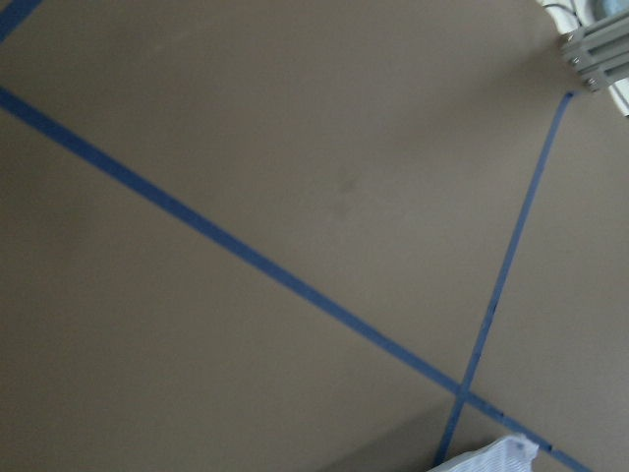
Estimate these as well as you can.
1. how far away is point (157, 77) from the camera in this shot
In centimeters, please. Answer in JSON.
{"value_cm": 28.2}
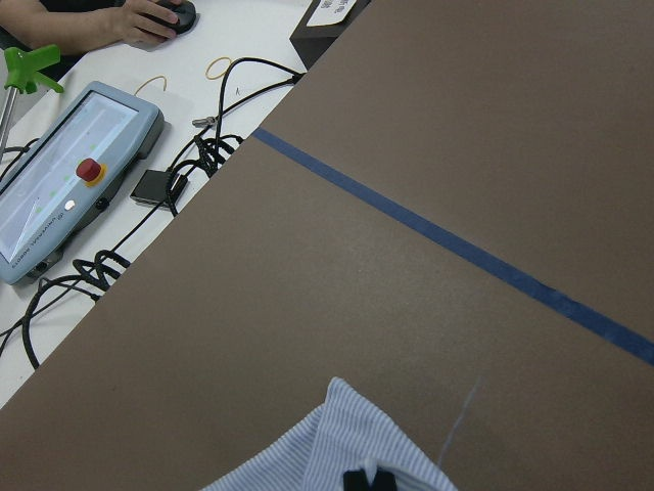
2. how far away is point (398, 432) from the camera in this shot
In centimeters, please. Answer in JSON.
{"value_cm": 21.2}
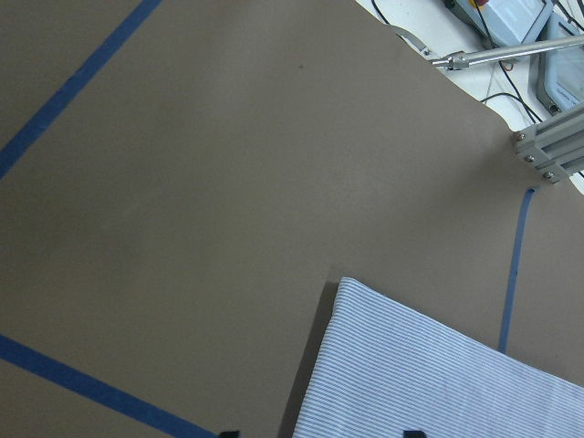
3. how far away is point (580, 359) from the camera in this shot
In centimeters, please. Answer in JSON.
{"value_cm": 42.3}
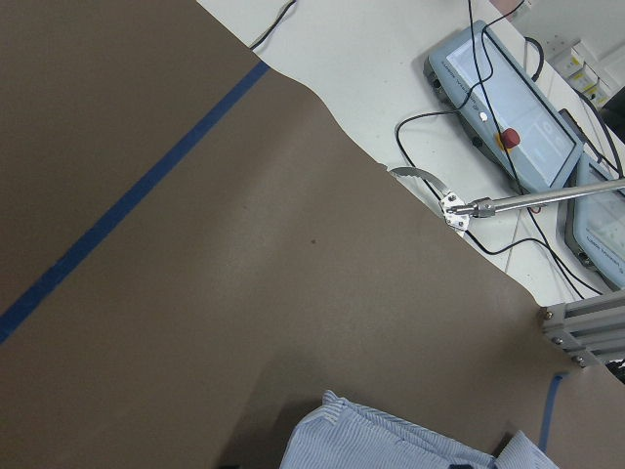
4. how far away is point (283, 189) from the camera in this shot
In centimeters, please. Answer in JSON.
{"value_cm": 36.1}
